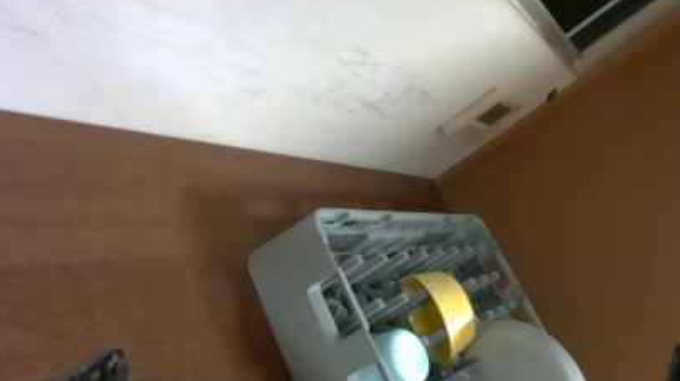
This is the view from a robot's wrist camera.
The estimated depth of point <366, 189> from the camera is 37 inches.
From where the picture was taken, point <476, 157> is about 45 inches away.
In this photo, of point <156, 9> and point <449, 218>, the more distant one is point <449, 218>.
